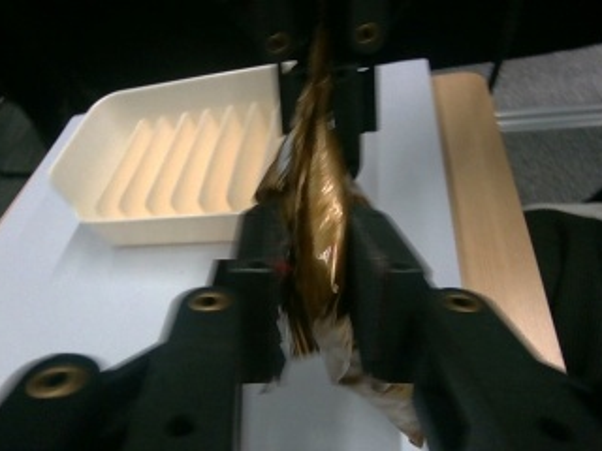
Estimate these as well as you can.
[request] How far away does the cream ribbed tray located at (174, 160) sit from the point where this was shot? Answer in centimetres.
[reply] 37.0cm.
[request] how far is it the spot at (271, 220) to the crumpled foil pouch located at (313, 217)
Answer in centimetres.
[reply] 1.0cm.
[request] Compared with the crumpled foil pouch located at (313, 217), is the spot at (119, 233) farther from the camera? Answer yes or no.
[reply] Yes.
